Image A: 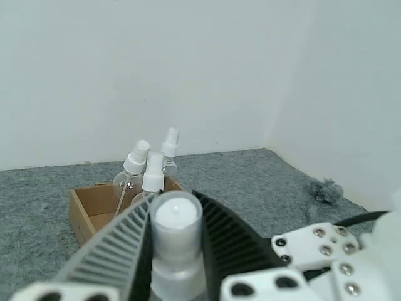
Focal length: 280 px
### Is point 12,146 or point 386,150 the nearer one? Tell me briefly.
Point 12,146 is closer to the camera.

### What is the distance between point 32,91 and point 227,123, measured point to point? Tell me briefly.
Estimated: 47.6 cm.

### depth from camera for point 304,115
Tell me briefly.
80.6 cm from the camera.

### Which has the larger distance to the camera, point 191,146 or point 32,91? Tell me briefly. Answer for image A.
Point 191,146.

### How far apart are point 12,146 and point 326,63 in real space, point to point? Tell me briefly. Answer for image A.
Around 74.3 cm.

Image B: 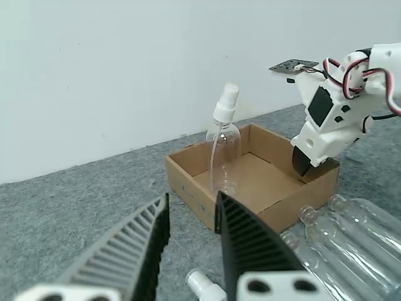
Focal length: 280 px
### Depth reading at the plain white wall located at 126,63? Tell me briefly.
44.0 cm from the camera.

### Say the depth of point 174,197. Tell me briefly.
Point 174,197 sits about 38.0 cm away.

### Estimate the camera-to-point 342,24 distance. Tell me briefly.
It's about 58.9 cm away.

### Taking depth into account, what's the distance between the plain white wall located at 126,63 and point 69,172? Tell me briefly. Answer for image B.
~19.6 cm

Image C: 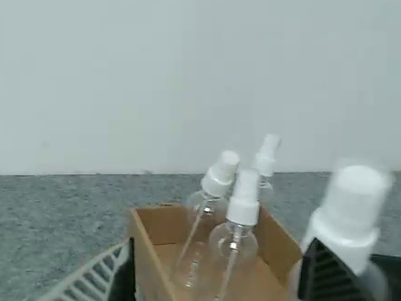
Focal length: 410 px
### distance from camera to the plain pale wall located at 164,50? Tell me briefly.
57.1 cm from the camera.

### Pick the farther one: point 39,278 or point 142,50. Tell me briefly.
Farther: point 142,50

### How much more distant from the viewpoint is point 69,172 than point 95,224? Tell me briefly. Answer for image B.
10.8 cm, approximately.

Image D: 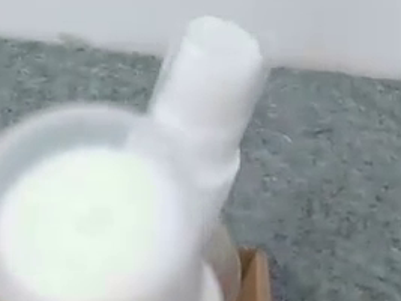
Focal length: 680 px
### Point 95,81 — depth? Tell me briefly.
Its depth is about 32.9 cm.

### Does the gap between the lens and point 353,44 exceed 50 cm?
no

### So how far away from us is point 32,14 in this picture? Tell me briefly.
Roughly 33.3 cm.

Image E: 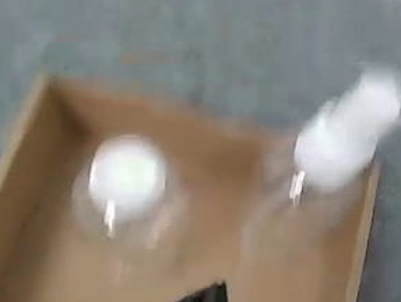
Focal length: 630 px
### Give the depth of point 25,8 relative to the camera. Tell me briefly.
38.1 cm.

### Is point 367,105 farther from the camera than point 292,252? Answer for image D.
yes

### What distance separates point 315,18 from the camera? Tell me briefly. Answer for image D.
I'd estimate 33.0 cm.

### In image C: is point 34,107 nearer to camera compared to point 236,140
yes

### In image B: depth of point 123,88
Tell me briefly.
It's 45.4 cm away.

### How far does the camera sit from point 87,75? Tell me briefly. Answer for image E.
Somewhere near 36.3 cm.

